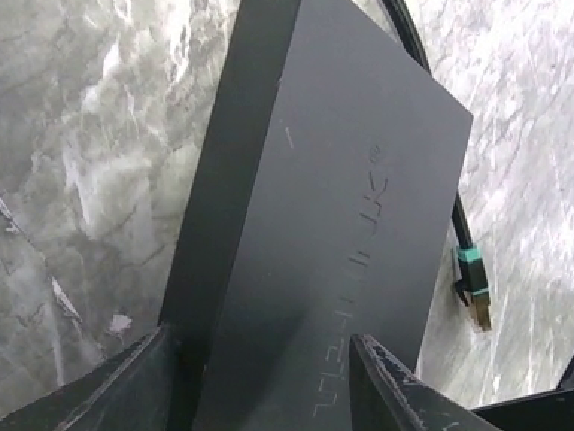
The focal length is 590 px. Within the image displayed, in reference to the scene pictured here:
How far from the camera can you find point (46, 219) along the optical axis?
0.137 m

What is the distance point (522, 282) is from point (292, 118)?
233 millimetres

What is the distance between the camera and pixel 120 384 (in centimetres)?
10.3

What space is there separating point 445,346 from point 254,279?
0.158 meters

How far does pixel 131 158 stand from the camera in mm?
152

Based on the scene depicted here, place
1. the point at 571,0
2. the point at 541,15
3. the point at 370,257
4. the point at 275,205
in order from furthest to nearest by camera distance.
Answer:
the point at 571,0
the point at 541,15
the point at 370,257
the point at 275,205

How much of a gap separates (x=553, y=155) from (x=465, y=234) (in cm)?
12.6

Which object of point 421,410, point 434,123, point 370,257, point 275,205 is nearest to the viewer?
point 421,410

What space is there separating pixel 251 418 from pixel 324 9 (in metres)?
0.112

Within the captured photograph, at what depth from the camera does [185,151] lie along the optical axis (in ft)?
0.537

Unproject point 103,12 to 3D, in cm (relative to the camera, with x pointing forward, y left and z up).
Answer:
(14.5, 4.4, 4.8)

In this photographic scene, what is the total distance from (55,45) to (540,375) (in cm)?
34.9

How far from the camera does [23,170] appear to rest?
0.133 m

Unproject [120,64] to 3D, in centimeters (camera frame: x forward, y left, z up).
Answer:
(14.9, 4.1, 3.7)

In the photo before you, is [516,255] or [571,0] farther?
[571,0]

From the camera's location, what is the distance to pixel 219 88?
0.168m

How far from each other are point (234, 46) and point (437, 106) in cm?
7.4

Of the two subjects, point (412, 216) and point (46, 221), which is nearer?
point (46, 221)

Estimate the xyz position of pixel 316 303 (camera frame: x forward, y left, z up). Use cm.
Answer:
(16.7, -0.9, -2.5)

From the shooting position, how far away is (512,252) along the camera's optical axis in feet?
1.059

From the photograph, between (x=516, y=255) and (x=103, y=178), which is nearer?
(x=103, y=178)

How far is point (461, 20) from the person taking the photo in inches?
10.40

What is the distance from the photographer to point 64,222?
140 mm
